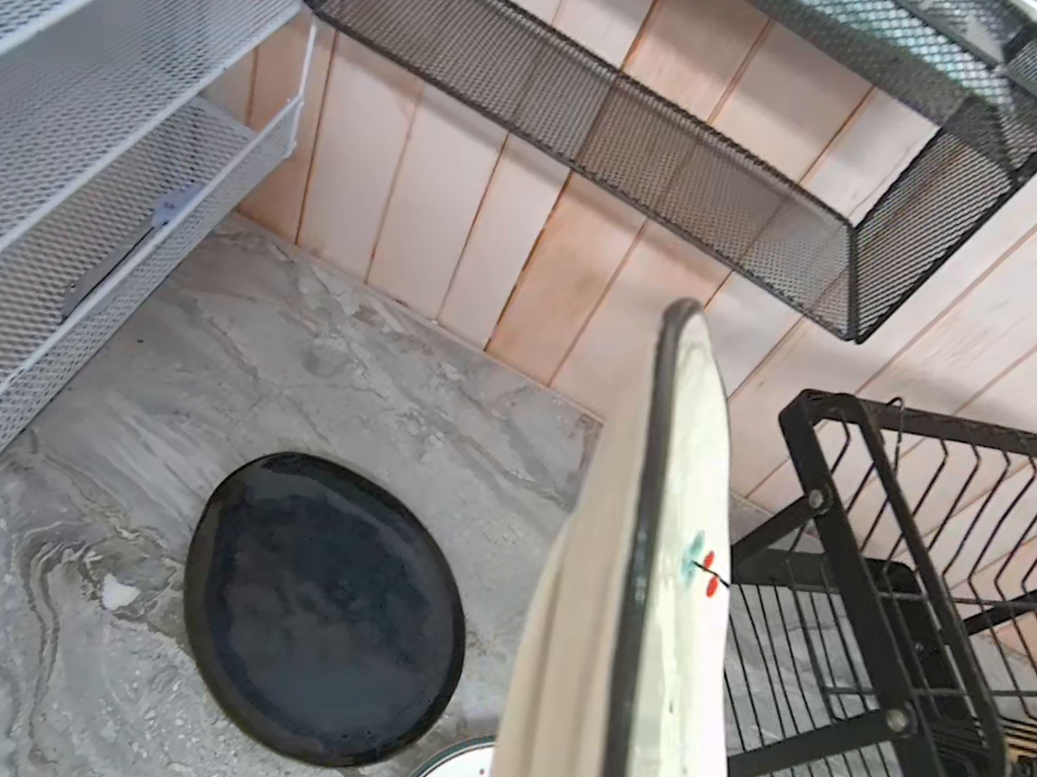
the glossy black round plate seen at (321, 595) width across (m)	0.18
the glossy black round plate seen at (321, 595) depth from viewpoint (m)	0.48
